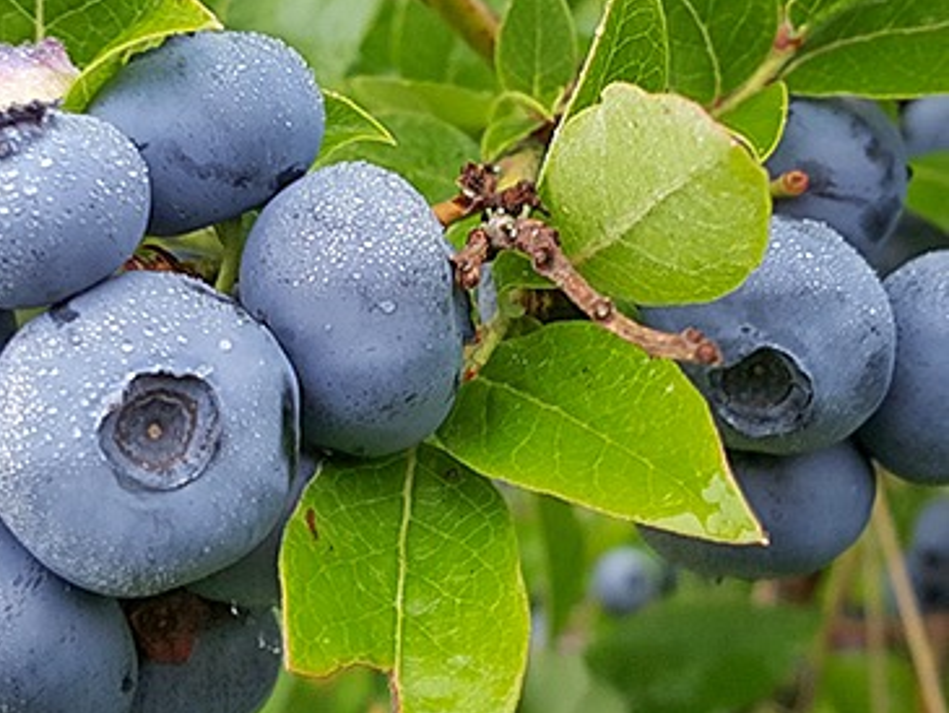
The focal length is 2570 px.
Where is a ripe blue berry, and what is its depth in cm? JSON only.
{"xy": [141, 433], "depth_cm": 12.7}
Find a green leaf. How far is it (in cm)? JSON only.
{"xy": [412, 625], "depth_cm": 13.5}
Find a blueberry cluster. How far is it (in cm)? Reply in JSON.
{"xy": [97, 396], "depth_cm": 12.5}
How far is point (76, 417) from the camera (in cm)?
12.5
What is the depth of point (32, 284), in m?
0.128
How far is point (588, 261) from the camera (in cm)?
13.6
